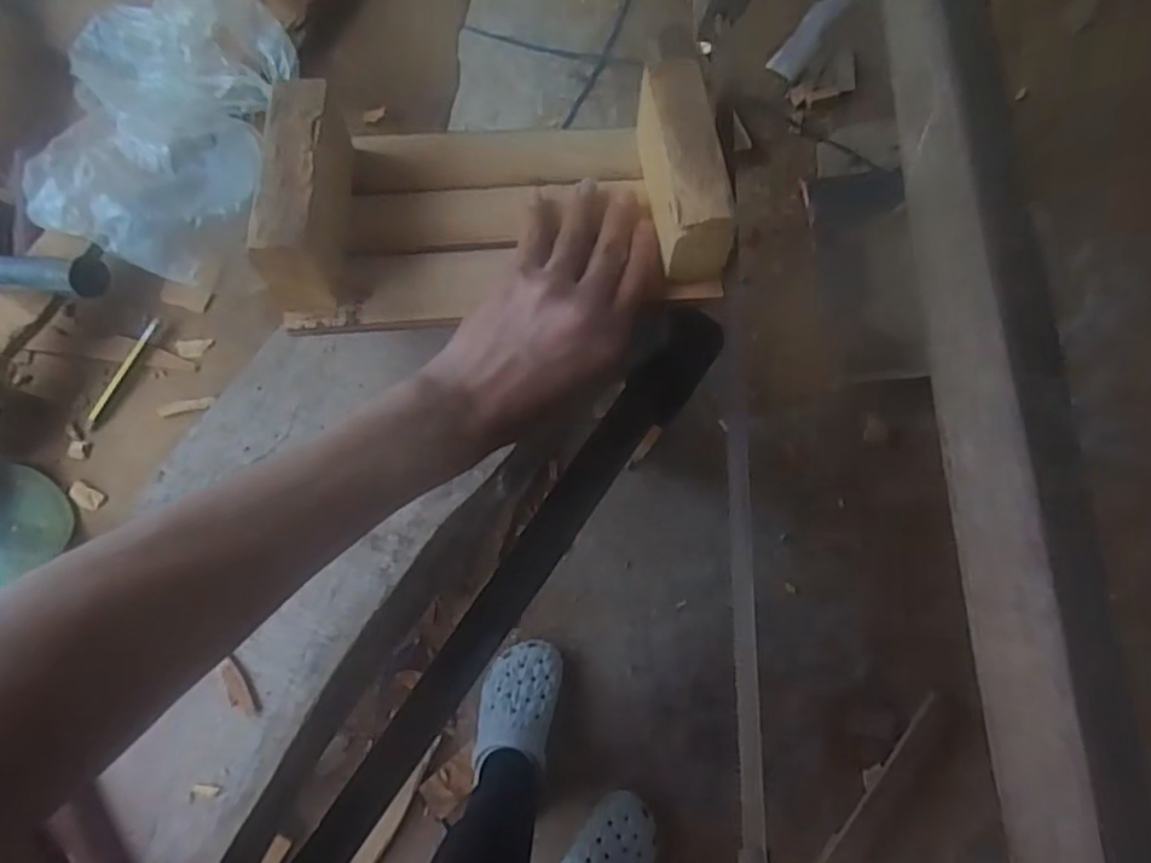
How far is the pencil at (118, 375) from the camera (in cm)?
51.2
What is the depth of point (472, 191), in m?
0.381
